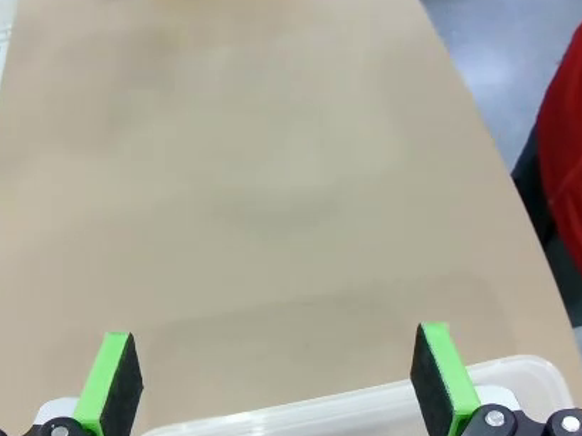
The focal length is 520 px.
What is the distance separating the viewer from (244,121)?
579 mm

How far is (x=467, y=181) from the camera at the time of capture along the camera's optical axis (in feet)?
1.760

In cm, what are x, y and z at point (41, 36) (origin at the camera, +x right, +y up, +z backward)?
(-36.4, 26.3, -66.7)

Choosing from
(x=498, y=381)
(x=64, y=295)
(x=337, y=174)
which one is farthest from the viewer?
(x=337, y=174)

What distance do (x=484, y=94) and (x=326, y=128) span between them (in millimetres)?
1418

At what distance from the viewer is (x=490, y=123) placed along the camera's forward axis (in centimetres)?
171.8

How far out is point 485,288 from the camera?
18.94 inches

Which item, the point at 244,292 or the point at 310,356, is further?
the point at 244,292

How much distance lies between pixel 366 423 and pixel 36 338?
32.5 cm

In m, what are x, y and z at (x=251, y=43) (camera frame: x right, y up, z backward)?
(-0.050, 0.223, -0.638)

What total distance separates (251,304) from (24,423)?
25.1 cm

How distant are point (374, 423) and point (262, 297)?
15.7 cm

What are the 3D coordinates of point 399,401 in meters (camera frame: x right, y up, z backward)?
(0.079, -0.132, -0.355)

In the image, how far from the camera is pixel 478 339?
1.503 ft

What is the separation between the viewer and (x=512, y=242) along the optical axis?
0.502 meters

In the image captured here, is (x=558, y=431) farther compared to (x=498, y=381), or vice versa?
(x=498, y=381)

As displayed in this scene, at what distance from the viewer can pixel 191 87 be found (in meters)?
0.605

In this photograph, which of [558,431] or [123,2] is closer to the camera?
[558,431]

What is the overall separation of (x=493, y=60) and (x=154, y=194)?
67.44 inches

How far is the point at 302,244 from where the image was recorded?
0.508 m

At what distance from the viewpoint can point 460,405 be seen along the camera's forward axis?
0.332ft

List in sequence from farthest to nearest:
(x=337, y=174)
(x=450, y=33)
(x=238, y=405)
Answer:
(x=450, y=33)
(x=337, y=174)
(x=238, y=405)

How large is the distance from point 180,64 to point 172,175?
6.56 inches
